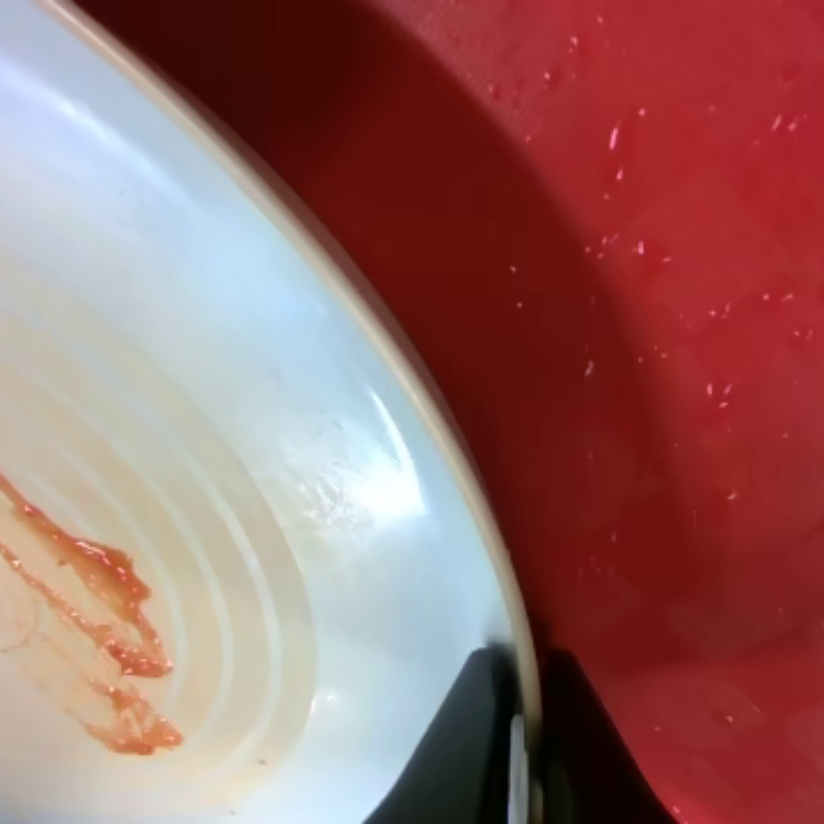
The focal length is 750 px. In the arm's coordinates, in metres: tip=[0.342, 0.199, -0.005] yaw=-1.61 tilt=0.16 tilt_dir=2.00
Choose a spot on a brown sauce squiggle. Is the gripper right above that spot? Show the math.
Brown sauce squiggle: pixel (97, 566)
Where the gripper would land: (525, 656)
Error right in the picture ≈ -0.059 m
Error up in the picture ≈ 0.009 m
Picture right, in the arm's axes = (cos(yaw), sin(yaw)) = (cos(-1.61), sin(-1.61)) = (-0.039, -0.999)
Picture up, in the arm's axes = (-sin(yaw), cos(yaw)) = (0.999, -0.039)
Move = error right × picture right + error up × picture up = -0.059 × (-0.039, -0.999) + 0.009 × (0.999, -0.039) = (0.011, 0.059) m
Target = tip + move = (0.342, 0.199) + (0.011, 0.059) = (0.353, 0.258) m
Distance to move = √(0.011² + 0.059²) = 0.060 m
Lined up (within 0.02 m)? 0.060 ≥ 0.02, so no
